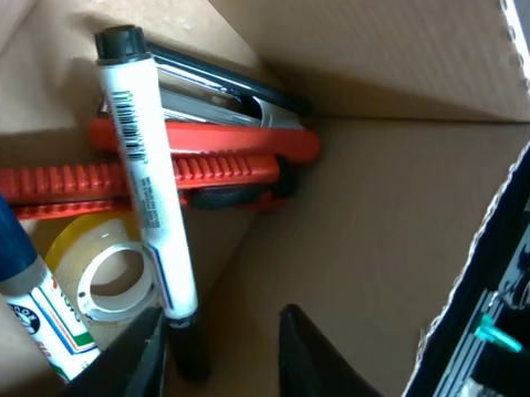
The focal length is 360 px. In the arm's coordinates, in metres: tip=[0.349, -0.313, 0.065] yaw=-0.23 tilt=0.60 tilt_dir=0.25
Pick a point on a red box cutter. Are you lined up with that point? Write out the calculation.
Red box cutter: pixel (232, 159)
Going straight down, the gripper lands at: (175, 290)
Offset right in the picture ≈ 0.036 m
Offset up in the picture ≈ 0.039 m
Picture right, in the arm's axes = (cos(yaw), sin(yaw)) = (cos(-0.23), sin(-0.23)) = (0.974, -0.228)
Picture up, in the arm's axes = (-sin(yaw), cos(yaw)) = (0.228, 0.974)
Move = offset right × picture right + offset up × picture up = 0.036 × (0.974, -0.228) + 0.039 × (0.228, 0.974) = (0.044, 0.030) m
New position = tip + move = (0.349, -0.313) + (0.044, 0.030) = (0.393, -0.283) m
Length of the move = √(0.044² + 0.030²) = 0.053 m
Lined up (within 0.02 m)? 0.053 ≥ 0.02, so no
